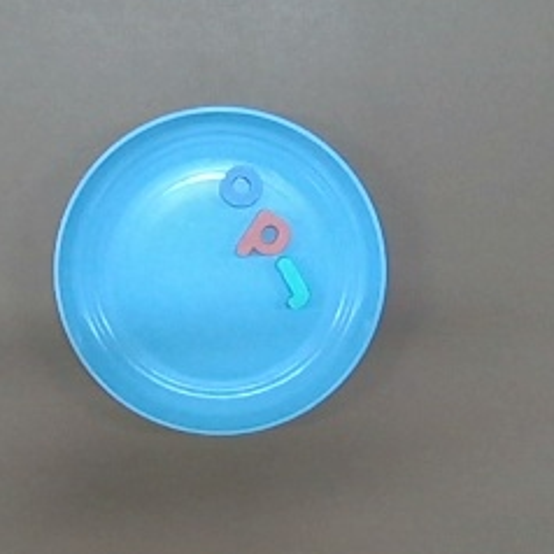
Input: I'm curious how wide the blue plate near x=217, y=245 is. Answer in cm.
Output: It's about 19.7 centimetres across.
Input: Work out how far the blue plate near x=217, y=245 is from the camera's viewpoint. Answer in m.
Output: Roughly 0.551 metres.
